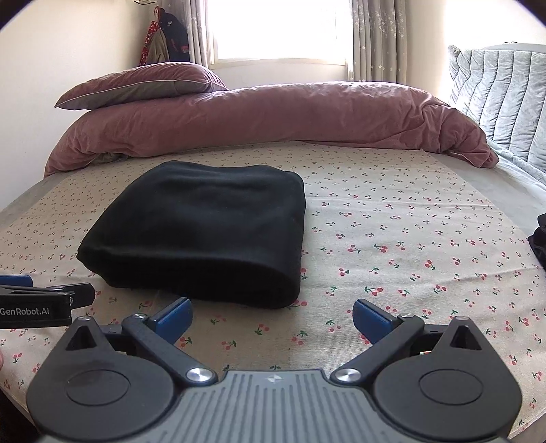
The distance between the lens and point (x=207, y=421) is 39 mm.
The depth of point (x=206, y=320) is 209 mm.
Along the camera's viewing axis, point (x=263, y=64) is 2038 mm out.
